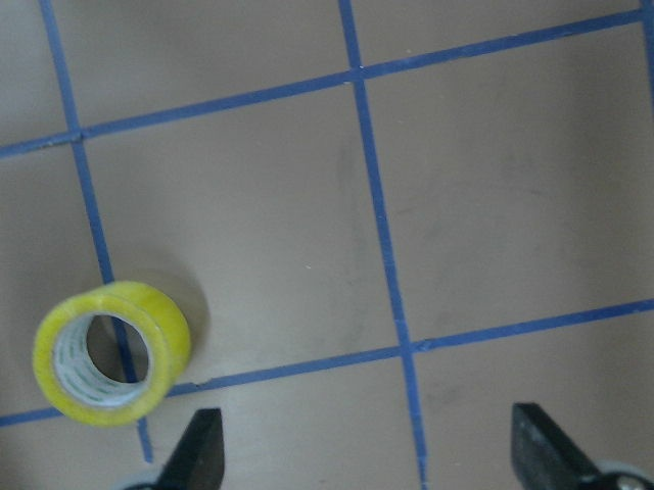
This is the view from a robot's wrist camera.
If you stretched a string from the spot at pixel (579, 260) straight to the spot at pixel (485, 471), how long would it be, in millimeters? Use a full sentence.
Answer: distance from the spot at pixel (579, 260) to the spot at pixel (485, 471) is roughly 204 millimeters
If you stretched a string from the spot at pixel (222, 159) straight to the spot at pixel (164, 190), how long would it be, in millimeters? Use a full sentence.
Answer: distance from the spot at pixel (222, 159) to the spot at pixel (164, 190) is roughly 56 millimeters
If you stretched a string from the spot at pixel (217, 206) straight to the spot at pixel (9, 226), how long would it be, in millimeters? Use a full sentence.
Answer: distance from the spot at pixel (217, 206) to the spot at pixel (9, 226) is roughly 183 millimeters
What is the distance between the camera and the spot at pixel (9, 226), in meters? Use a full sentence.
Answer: In camera coordinates, the spot at pixel (9, 226) has a depth of 0.409 meters.
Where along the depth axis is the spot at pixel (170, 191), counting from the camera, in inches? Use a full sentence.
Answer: The spot at pixel (170, 191) is at a depth of 15.7 inches.
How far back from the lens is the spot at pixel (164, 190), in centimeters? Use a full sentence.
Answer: The z-distance from the camera to the spot at pixel (164, 190) is 39.9 centimeters.
